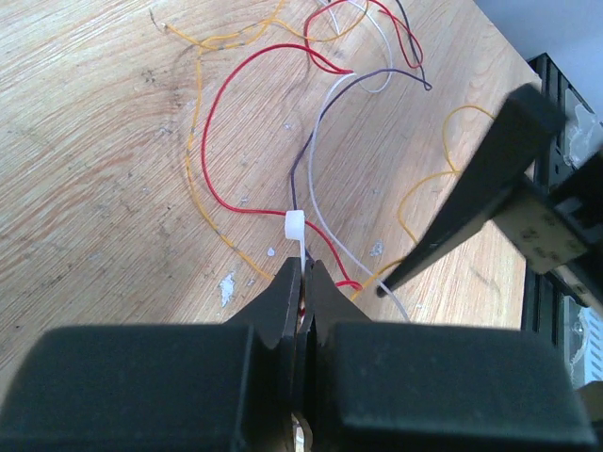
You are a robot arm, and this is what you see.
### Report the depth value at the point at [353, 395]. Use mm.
Around 31 mm.

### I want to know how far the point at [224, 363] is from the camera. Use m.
That's 0.032 m.

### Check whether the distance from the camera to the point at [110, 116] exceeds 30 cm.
No

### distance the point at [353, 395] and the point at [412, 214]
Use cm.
27.9 cm or so.

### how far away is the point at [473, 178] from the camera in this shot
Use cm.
15.8 cm.

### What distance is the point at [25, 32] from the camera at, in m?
The point at [25, 32] sits about 0.186 m away.

